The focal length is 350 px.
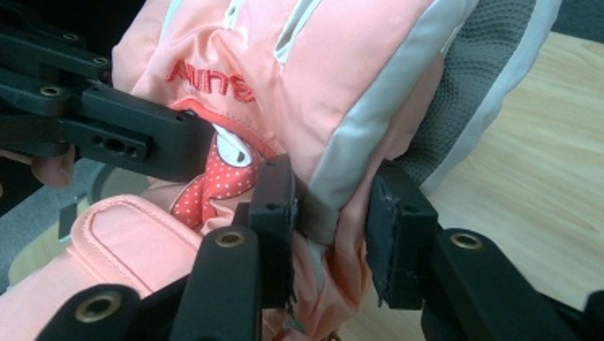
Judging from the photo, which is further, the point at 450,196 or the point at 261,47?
the point at 450,196

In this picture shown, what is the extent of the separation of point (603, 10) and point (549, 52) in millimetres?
1184

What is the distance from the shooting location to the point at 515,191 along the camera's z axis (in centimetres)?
28.8

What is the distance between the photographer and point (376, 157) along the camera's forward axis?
3.63 inches

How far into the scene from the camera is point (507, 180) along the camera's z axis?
296mm

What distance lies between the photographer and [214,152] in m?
0.097

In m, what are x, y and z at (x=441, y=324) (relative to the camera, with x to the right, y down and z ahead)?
(0.028, 0.031, 0.071)

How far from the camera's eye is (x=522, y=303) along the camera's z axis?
0.055 meters

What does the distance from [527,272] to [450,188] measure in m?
0.084

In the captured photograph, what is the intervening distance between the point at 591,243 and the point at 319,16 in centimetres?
28.0

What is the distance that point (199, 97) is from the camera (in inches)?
3.88

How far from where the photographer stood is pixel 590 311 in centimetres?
5.7

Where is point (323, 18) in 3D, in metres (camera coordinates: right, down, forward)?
(0.005, -0.034, 0.079)

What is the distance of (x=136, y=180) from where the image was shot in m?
0.335

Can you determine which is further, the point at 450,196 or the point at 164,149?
the point at 450,196

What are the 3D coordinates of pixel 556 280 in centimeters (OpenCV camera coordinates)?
(17.5, 7.6, 24.6)

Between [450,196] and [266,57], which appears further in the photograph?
[450,196]

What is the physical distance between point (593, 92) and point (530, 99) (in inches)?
1.93

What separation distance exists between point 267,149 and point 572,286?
0.254 m

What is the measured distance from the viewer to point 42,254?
388 mm

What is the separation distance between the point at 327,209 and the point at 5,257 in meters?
1.520
